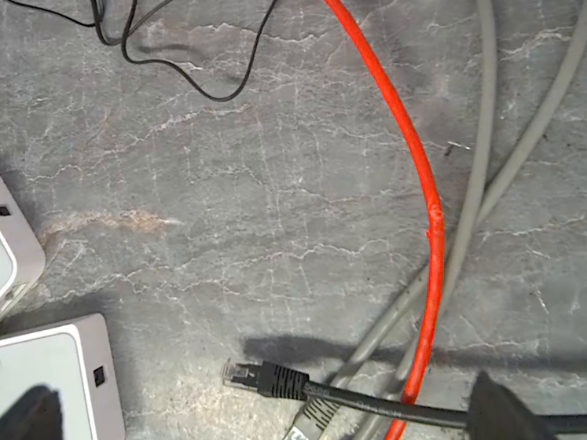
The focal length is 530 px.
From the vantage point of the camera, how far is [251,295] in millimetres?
278

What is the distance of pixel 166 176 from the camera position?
288 millimetres

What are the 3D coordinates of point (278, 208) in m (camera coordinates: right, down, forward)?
(-0.008, -0.007, 0.268)

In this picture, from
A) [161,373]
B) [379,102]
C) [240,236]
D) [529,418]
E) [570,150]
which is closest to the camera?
[529,418]

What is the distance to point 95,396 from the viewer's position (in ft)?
0.964

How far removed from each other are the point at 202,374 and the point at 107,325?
64 millimetres

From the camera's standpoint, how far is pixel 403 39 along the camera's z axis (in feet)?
0.784

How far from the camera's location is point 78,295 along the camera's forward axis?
31.6 centimetres

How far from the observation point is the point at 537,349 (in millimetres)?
237

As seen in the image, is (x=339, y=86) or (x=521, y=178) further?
(x=339, y=86)

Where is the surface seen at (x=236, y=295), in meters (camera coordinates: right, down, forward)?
(-0.030, 0.034, 0.281)

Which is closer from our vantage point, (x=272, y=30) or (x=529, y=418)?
(x=529, y=418)

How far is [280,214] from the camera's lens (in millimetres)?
268

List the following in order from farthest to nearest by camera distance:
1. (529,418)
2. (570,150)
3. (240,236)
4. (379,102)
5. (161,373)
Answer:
(161,373) → (240,236) → (379,102) → (570,150) → (529,418)

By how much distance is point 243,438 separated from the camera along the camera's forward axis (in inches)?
11.34

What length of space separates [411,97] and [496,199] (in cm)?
5.5

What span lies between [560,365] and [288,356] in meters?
0.118

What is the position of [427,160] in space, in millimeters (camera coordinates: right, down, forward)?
(56, -25, 225)

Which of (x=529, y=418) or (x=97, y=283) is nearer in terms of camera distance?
(x=529, y=418)

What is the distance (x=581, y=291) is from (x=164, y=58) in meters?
0.223

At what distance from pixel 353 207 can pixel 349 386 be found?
0.255 ft

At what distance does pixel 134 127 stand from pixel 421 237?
164 millimetres

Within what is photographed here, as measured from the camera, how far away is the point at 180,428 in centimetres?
30.0
